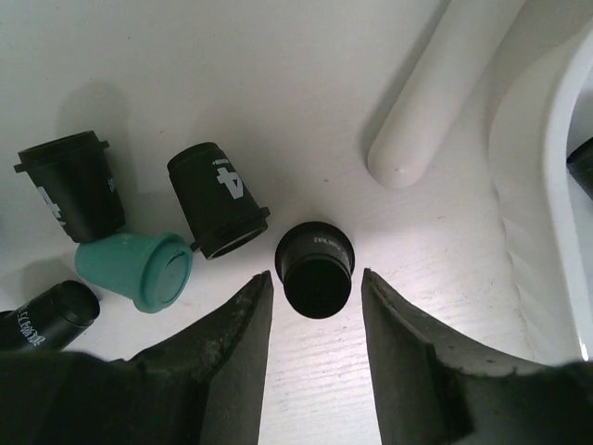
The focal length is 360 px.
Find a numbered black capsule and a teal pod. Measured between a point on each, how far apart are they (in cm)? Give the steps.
Numbered black capsule: pixel (218, 198), depth ≈ 14.2 cm
Teal pod: pixel (140, 269), depth ≈ 14.6 cm
Offset in the image plane ≈ 4.3 cm
Depth offset = 14.6 − 14.2 = 0.4 cm
Distance = √(offset in the image plane² + depth offset²) = √(4.3² + 0.4²) = 4.3 cm
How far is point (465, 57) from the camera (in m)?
0.140
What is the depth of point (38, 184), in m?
0.145
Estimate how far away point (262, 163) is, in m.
0.164
